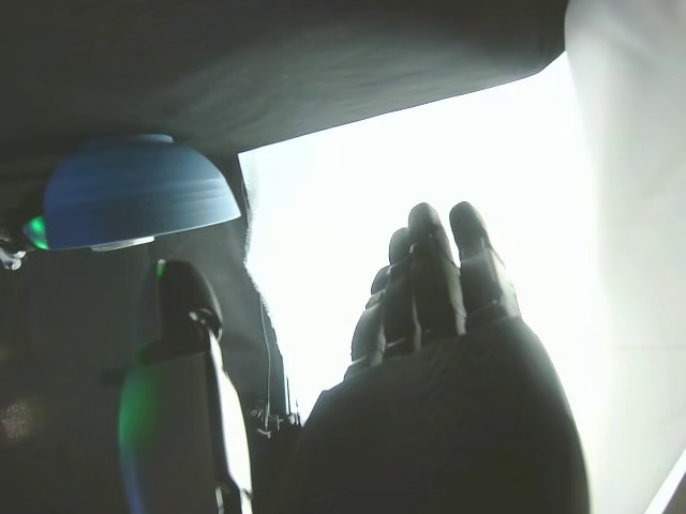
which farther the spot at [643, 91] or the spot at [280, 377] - the spot at [280, 377]
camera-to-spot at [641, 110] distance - 7.6 in
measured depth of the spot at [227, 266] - 27.2 in
